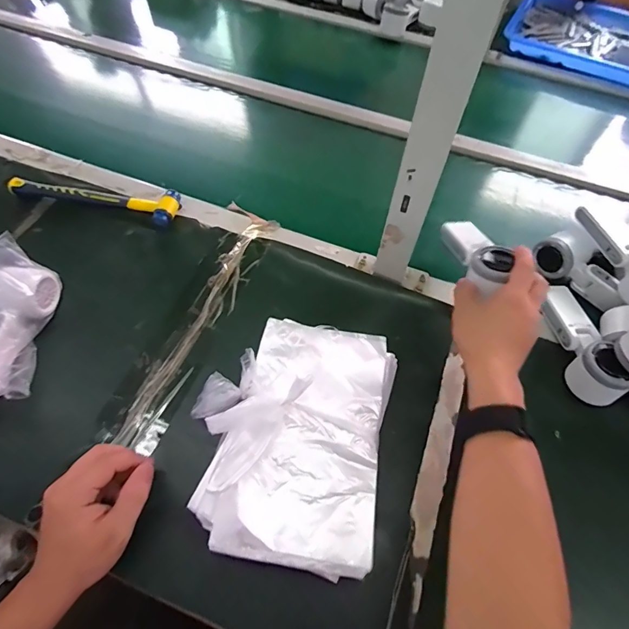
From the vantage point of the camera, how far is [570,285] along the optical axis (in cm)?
55.9

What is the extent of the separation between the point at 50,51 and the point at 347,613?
2.037 m

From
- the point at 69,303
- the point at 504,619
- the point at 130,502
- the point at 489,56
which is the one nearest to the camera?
the point at 504,619

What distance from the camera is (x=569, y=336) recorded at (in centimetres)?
48.6

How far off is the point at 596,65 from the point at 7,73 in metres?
1.974

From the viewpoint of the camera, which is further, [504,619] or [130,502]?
[130,502]

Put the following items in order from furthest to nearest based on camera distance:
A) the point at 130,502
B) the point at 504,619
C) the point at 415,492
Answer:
the point at 415,492 → the point at 130,502 → the point at 504,619

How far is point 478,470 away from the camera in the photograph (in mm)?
357

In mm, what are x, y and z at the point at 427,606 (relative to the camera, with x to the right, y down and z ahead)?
(102, 263, 368)

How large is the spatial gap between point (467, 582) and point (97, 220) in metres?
0.603

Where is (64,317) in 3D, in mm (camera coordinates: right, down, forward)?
(-306, 3, 502)

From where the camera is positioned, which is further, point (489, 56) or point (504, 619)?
point (489, 56)

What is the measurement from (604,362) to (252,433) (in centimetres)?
38.8

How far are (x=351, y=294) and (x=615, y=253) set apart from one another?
34.1 cm

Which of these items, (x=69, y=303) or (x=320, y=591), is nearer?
(x=320, y=591)

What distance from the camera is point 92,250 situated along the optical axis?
1.813 ft

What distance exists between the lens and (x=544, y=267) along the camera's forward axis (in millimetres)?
558

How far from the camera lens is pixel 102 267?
1.777 feet

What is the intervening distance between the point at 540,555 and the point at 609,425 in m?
0.269

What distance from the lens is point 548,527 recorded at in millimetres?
296

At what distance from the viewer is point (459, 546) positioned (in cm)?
32.1

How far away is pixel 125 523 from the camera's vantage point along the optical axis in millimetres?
351

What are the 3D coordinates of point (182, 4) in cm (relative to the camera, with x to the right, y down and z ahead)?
(-36.2, -84.8, 110.0)
